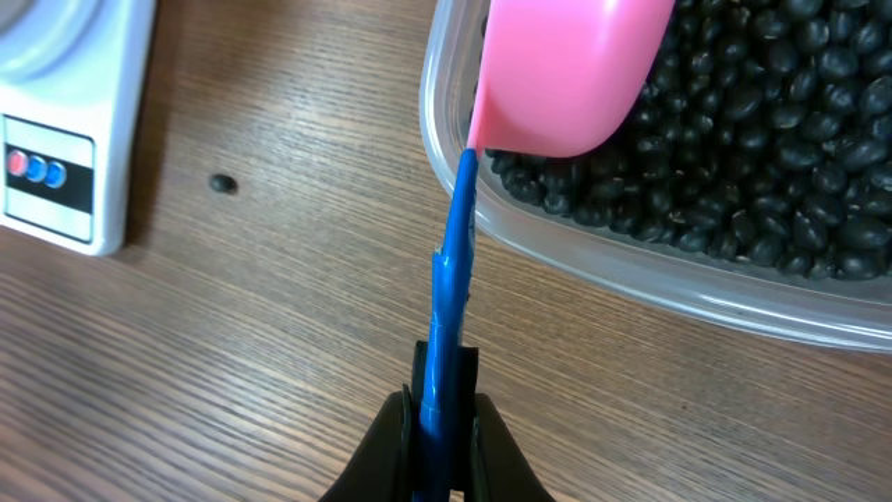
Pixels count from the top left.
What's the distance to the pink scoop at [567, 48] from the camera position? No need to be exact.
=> The depth is 107 millimeters.
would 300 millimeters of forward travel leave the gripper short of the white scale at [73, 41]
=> no
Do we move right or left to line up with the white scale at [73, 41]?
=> Going by the photo, left.
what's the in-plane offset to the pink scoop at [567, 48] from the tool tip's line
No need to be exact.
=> Translate 30 millimeters right and 70 millimeters up.
